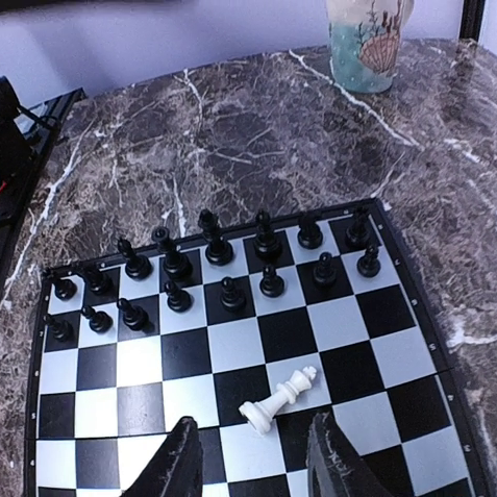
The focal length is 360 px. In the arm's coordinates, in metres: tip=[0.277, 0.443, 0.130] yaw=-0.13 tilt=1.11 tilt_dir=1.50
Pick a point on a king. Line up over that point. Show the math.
King: pixel (282, 398)
Spot straight below the gripper: (275, 457)
Gap right in the image ≈ 0.005 m
Gap up in the image ≈ 0.032 m
Image right, in the arm's axes = (cos(yaw), sin(yaw)) = (cos(-0.13), sin(-0.13)) = (0.992, -0.130)
Image up, in the arm's axes = (-sin(yaw), cos(yaw)) = (0.130, 0.992)
Move = gap right · image right + gap up · image up = 0.005 · (0.992, -0.130) + 0.032 · (0.130, 0.992) = (0.009, 0.031) m
Target = tip + move = (0.277, 0.443) + (0.009, 0.031) = (0.286, 0.474) m
Length of the move = √(0.009² + 0.031²) = 0.032 m
Already lined up (within 0.02 m)? 0.032 ≥ 0.02, so no
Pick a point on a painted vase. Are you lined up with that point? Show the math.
Painted vase: pixel (368, 42)
Spot straight below the gripper: (275, 457)
Gap right in the image ≈ 0.119 m
Gap up in the image ≈ 0.363 m
Image right, in the arm's axes = (cos(yaw), sin(yaw)) = (cos(-0.13), sin(-0.13)) = (0.992, -0.130)
Image up, in the arm's axes = (-sin(yaw), cos(yaw)) = (0.130, 0.992)
Move = gap right · image right + gap up · image up = 0.119 · (0.992, -0.130) + 0.363 · (0.130, 0.992) = (0.165, 0.345) m
Target = tip + move = (0.277, 0.443) + (0.165, 0.345) = (0.442, 0.788) m
Length of the move = √(0.165² + 0.345²) = 0.382 m
Lined up (within 0.02 m)? 0.382 ≥ 0.02, so no
